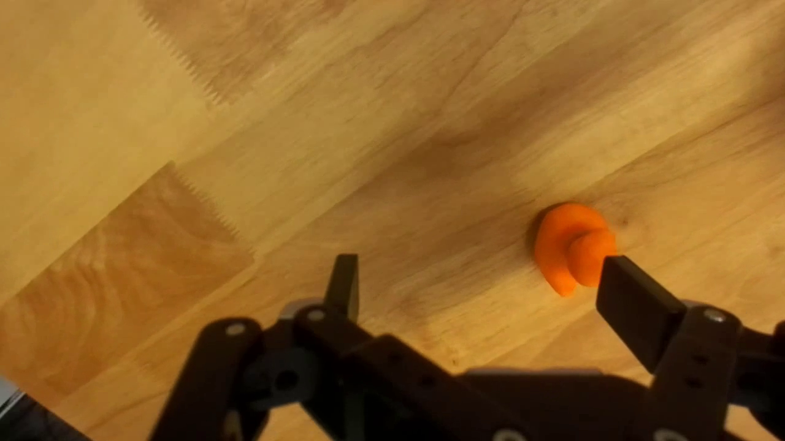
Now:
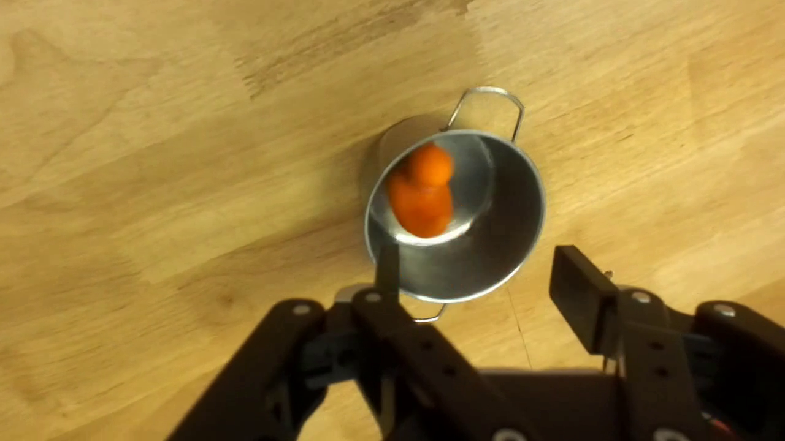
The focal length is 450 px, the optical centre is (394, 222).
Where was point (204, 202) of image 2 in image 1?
[606, 106]
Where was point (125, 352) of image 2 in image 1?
[513, 292]
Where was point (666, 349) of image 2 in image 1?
on the gripper
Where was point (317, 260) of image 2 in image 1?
[734, 157]
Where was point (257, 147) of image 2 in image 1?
[671, 24]
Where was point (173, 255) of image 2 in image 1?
[569, 175]
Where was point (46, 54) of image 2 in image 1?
out of view
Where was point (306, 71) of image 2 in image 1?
out of view
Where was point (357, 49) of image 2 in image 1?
out of view
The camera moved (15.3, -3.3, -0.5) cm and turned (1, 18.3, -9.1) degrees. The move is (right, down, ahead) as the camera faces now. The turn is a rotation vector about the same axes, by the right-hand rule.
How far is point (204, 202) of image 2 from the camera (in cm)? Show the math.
In image 1: (606, 106)
Lens distortion: small
Corrected for the turn = (606, 106) rotated by (-1, -18.3, 9.1) degrees = (462, 146)
Parallax in x = 462 − 204 = 258 px
Pixels from centre = 462 − 394 = 68 px
Depth = (focal length × move right − pixels from centre × move ahead) ÷ parallax = (450 × 15.3 − 68 × (-0.5)) ÷ 258 = (6885 − (-34)) ÷ 258 = 6919 ÷ 258 = 26.8 cm
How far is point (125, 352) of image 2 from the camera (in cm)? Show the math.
In image 1: (513, 292)
Lens distortion: small
Corrected for the turn = (513, 292) rotated by (-1, -18.3, 9.1) degrees = (355, 304)
Parallax in x = 355 − 125 = 230 px
Pixels from centre = 355 − 394 = -39 px
Depth = (focal length × move right − pixels from centre × move ahead) ÷ parallax = (450 × 15.3 − (-39) × (-0.5)) ÷ 230 = (6885 − 19.5) ÷ 230 = 6865.5 ÷ 230 = 29.9 cm
